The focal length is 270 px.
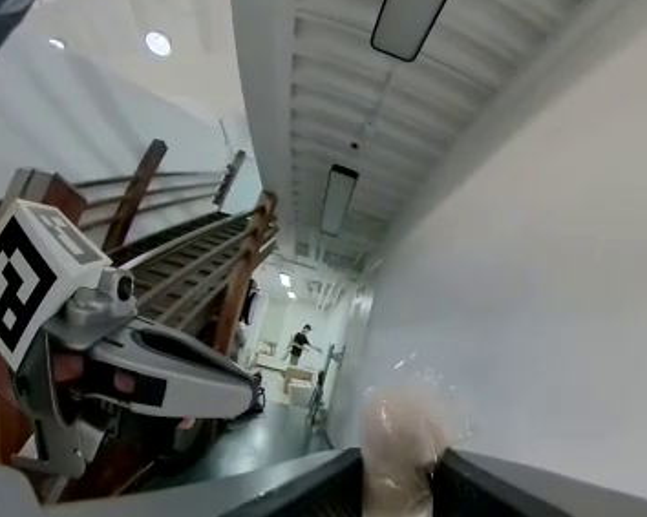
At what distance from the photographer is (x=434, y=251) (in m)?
1.416

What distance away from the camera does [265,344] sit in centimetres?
421.5

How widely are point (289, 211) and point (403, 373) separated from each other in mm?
2477

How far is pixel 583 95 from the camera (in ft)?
1.828

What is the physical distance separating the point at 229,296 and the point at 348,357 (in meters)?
1.418

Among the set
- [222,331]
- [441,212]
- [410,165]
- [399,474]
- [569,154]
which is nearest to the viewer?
[399,474]

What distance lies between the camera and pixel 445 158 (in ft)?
5.785

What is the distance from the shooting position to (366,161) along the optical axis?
2.237 m

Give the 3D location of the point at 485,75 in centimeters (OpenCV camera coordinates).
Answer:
(74.4, -98.6, 118.5)

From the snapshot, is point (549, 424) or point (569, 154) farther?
point (569, 154)

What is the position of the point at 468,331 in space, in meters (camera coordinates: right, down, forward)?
(0.487, 0.239, 0.823)

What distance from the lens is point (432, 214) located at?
5.402ft

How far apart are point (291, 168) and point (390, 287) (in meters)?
1.446

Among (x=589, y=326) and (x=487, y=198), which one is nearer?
(x=589, y=326)

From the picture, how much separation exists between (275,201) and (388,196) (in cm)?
109.8

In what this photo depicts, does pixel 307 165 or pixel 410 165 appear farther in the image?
pixel 307 165

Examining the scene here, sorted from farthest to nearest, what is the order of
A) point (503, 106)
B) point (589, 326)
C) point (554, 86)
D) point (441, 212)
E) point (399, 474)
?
point (441, 212) > point (503, 106) > point (554, 86) > point (589, 326) > point (399, 474)

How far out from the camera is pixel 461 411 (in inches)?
27.56

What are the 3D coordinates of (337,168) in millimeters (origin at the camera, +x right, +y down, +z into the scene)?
(80, -616, 1944)

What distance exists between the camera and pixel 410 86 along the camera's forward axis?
1458 millimetres

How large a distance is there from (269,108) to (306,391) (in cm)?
378.4

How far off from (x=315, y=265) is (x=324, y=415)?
2123mm

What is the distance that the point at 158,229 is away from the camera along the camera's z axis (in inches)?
134.35
